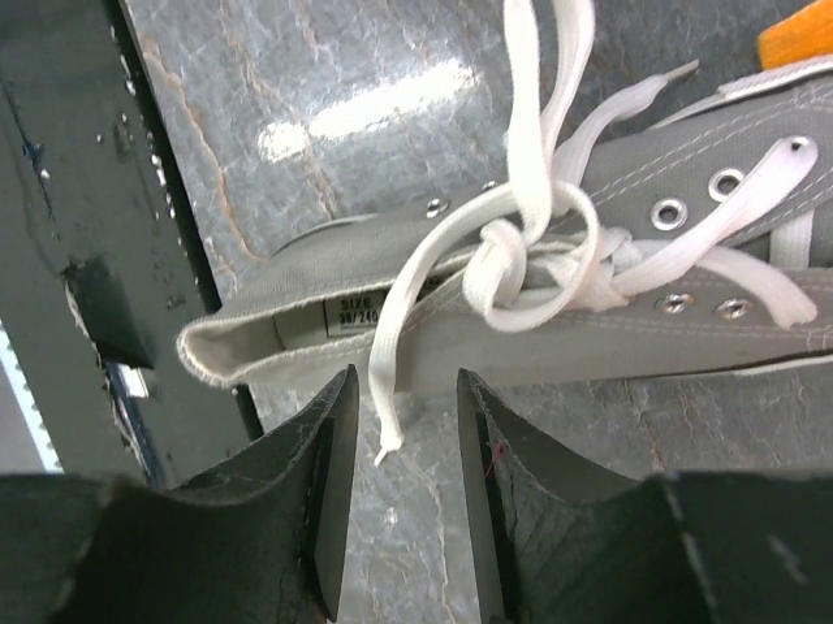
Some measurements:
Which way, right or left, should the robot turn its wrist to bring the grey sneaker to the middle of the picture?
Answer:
right
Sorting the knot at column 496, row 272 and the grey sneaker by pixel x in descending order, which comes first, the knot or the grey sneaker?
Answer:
the grey sneaker
